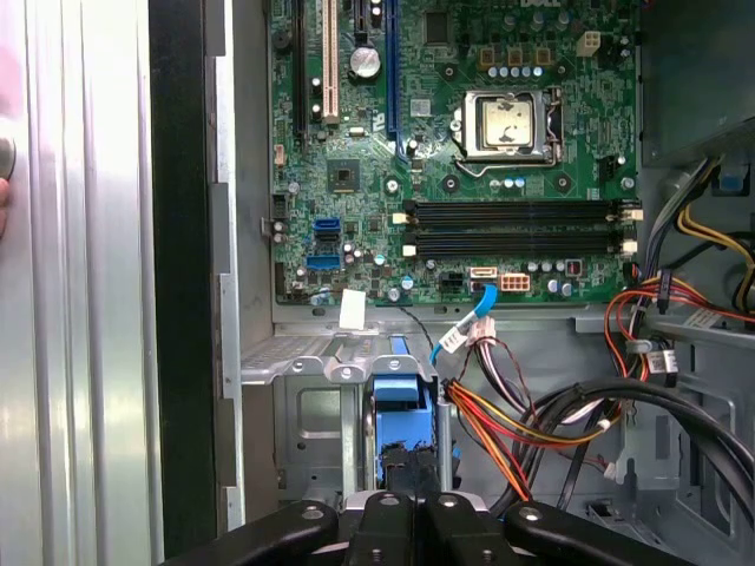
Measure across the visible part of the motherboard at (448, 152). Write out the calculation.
Real size ~ 24.6 cm
Edge pixels: (273, 152), (635, 152)
Size in the image = 635 - 273 = 362 px
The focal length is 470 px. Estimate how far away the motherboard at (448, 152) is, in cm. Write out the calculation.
Distance from the camera = focal length * real size / size in the image = 470 * 24.6 / 362 = 31.9 cm
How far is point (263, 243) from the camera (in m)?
0.30
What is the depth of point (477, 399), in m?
0.27
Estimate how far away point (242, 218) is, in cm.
26.1
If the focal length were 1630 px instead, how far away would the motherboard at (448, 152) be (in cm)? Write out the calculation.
Distance from the camera = focal length * real size / size in the image = 1630 * 24.6 / 362 = 110.8 cm
